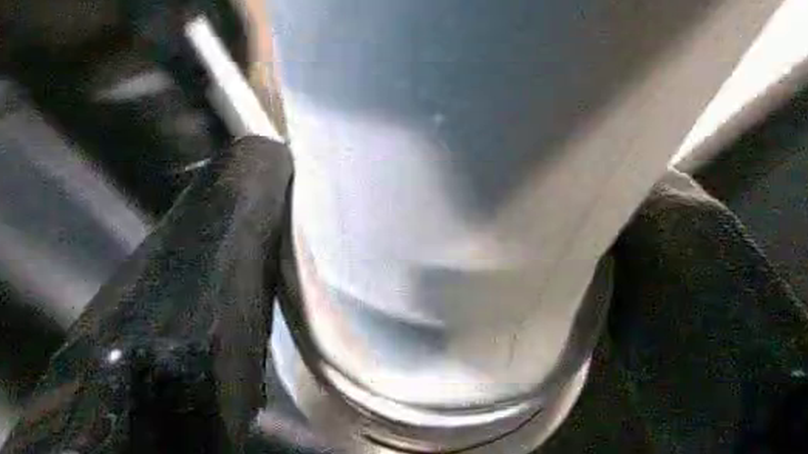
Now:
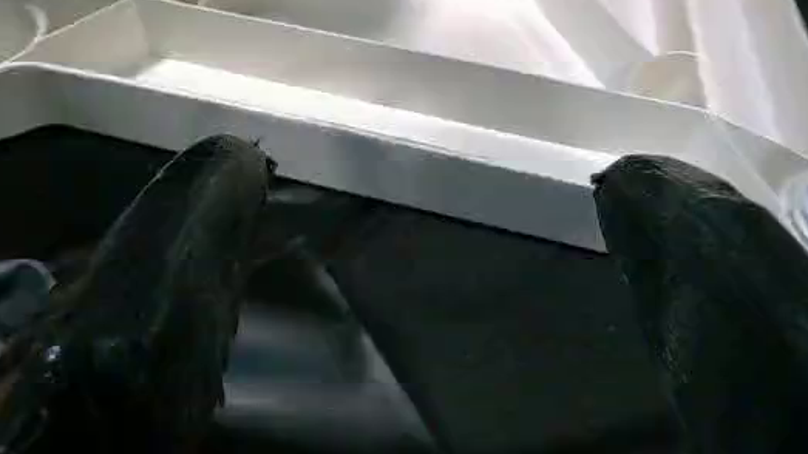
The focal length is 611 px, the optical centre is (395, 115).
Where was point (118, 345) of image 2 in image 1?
on the gripper
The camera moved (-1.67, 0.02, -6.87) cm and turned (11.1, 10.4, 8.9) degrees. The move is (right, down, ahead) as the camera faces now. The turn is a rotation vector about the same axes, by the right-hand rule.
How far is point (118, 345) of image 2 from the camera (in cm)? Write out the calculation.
Same point in image 1: it moves with the camera, so can't triangulate
Depth ≈ 6.2 cm
